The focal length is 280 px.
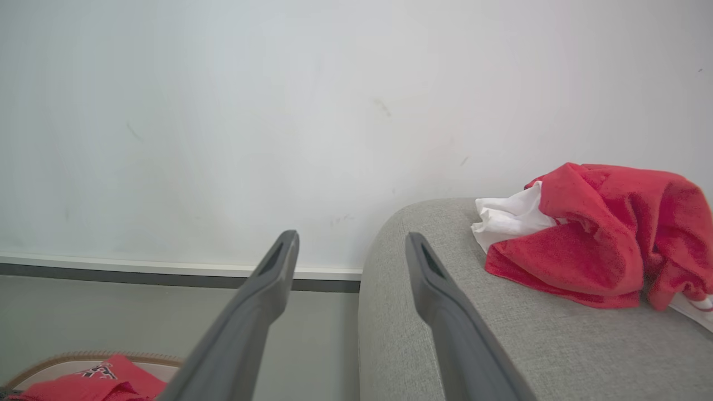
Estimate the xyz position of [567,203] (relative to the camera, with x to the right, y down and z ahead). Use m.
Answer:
(0.145, -0.013, 0.182)

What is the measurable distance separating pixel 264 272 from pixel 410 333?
18.3cm

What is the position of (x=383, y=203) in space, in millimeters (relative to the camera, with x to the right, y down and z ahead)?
(53, -39, 535)

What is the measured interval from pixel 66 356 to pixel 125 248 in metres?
0.30

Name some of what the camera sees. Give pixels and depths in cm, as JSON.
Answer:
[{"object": "dark baseboard strip", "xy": [167, 277], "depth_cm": 62.8}, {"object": "grey fabric sofa", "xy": [556, 346], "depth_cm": 18.0}, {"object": "plain white wall", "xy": [278, 112], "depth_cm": 44.1}, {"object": "crumpled red garment", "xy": [601, 244], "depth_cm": 17.2}]

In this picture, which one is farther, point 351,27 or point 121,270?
point 121,270

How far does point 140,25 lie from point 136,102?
11.5 centimetres

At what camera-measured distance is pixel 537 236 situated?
0.21 m

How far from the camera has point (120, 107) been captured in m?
0.43

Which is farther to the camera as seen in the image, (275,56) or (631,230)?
(275,56)

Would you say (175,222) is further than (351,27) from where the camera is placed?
Yes

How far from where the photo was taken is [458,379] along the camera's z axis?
0.200 ft

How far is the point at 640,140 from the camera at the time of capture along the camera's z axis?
465 mm

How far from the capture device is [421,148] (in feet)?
1.56

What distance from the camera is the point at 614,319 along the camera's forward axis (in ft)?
0.62

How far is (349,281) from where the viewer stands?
25.18 inches

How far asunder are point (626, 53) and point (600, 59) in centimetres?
4.3

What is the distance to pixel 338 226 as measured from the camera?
0.56 meters
